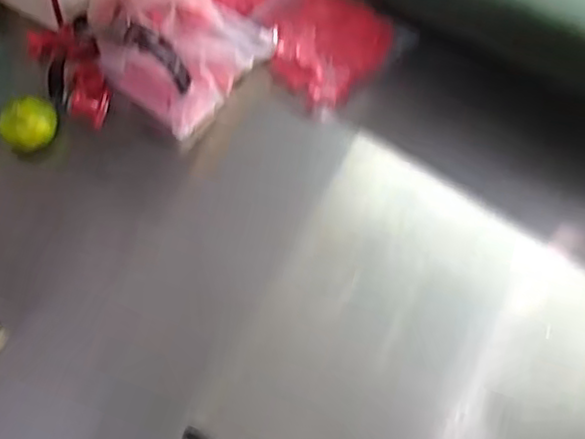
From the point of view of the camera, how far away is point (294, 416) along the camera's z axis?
55.1 centimetres

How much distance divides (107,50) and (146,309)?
10.59 inches

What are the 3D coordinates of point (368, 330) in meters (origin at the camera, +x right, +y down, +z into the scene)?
(0.061, 0.091, 0.589)

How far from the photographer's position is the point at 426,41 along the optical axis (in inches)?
26.21

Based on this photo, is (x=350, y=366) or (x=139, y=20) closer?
(x=350, y=366)

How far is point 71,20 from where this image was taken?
695 mm

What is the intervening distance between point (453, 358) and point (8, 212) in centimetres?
41.5

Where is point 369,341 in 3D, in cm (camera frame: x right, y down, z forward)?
(6.1, 9.9, 58.4)

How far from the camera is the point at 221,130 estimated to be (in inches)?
26.45

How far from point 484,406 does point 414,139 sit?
25.0cm

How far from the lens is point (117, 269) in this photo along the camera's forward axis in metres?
0.607

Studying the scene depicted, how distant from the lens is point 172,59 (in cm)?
65.7

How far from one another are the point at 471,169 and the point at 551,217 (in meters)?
0.085

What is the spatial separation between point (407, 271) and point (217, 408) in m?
0.198

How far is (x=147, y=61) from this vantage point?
0.644 m

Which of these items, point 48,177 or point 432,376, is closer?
point 432,376

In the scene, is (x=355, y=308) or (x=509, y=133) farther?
(x=509, y=133)

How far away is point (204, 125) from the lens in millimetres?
667

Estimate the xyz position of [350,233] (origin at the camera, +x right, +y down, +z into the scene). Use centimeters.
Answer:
(4.9, 1.1, 62.5)

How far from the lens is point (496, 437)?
0.563m

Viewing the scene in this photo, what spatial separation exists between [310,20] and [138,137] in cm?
21.2
